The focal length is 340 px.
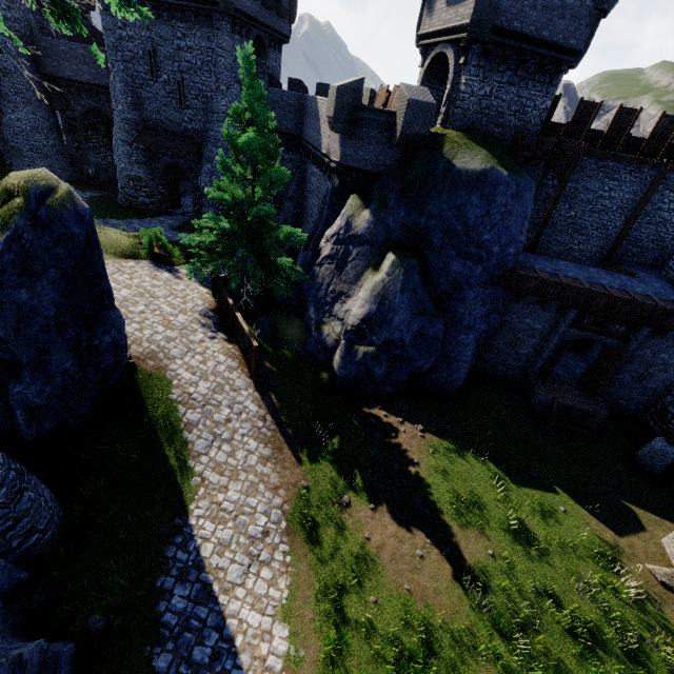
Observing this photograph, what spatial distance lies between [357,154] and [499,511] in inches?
647

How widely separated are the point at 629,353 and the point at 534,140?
1132 centimetres

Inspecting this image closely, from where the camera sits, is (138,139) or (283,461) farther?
(138,139)

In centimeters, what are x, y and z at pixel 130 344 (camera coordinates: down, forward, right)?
(30, 1273, -781)

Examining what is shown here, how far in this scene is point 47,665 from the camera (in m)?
6.30

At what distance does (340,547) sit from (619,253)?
22107 mm

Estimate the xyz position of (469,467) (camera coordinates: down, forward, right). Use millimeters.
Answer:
(5068, 13133, 5151)

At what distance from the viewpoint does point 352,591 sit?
30.8ft

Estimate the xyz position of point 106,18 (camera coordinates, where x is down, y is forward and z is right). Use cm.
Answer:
(-2254, 2384, -1628)

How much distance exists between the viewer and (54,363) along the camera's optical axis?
285 inches

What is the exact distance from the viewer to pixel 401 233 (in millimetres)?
15328

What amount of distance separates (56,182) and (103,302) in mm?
3474

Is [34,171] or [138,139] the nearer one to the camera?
[34,171]

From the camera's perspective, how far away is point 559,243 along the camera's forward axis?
20297mm

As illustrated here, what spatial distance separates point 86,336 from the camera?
26.9 feet

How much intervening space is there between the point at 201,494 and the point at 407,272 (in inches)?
446

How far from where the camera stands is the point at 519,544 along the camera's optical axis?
10.9 meters

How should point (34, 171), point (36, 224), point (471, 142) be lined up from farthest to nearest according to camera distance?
point (471, 142) → point (34, 171) → point (36, 224)

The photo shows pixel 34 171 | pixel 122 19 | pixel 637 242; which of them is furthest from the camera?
pixel 122 19

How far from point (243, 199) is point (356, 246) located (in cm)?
548

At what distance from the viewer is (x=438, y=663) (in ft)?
27.6

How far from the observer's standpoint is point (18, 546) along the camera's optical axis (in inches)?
319

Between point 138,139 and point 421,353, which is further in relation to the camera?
point 138,139
